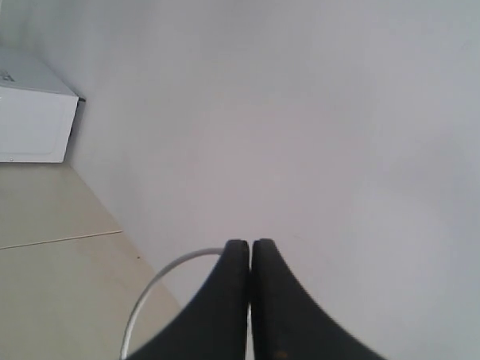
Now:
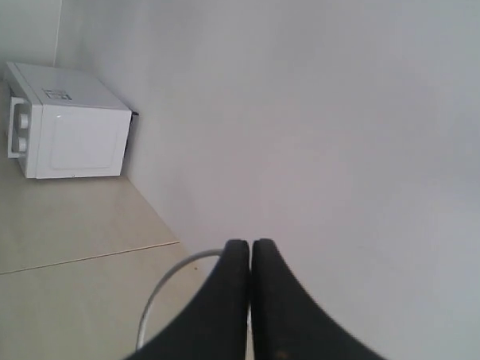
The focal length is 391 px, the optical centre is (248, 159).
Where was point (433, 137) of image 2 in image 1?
[362, 139]
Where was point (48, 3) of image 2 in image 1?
out of view
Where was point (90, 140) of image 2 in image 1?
[32, 124]
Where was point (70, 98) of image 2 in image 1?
[12, 80]
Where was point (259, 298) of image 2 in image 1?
on the gripper
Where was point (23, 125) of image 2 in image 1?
out of view
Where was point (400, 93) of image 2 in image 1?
[337, 98]
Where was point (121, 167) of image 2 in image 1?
[64, 154]
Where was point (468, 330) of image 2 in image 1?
[382, 312]
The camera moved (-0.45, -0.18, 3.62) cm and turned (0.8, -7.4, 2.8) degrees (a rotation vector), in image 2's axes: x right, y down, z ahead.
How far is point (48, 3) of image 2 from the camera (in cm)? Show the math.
In image 1: out of view, so can't triangulate
Depth ≈ 180.8 cm
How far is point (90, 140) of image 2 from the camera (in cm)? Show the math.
In image 1: (32, 124)
Lens distortion: small
With the camera's turn undone = (32, 124) rotated by (-0.8, 7.4, -2.8) degrees = (93, 140)
Parallax in x = 93 - 90 = 3 px, too small to triangulate
Depth ≈ 123.7 cm
